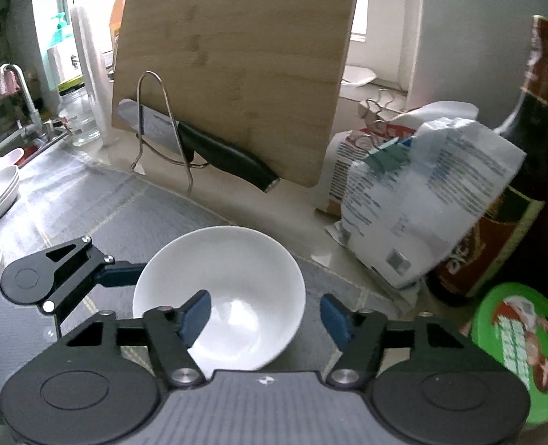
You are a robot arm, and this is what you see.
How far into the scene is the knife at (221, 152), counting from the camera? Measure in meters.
approx. 0.249 meters
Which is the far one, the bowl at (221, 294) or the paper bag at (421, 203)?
the bowl
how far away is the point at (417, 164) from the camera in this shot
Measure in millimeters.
approx. 166 millimeters
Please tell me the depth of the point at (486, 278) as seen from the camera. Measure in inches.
approx. 6.5 inches
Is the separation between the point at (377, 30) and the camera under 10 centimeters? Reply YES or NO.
NO
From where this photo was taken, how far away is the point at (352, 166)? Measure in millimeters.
approx. 218 millimeters
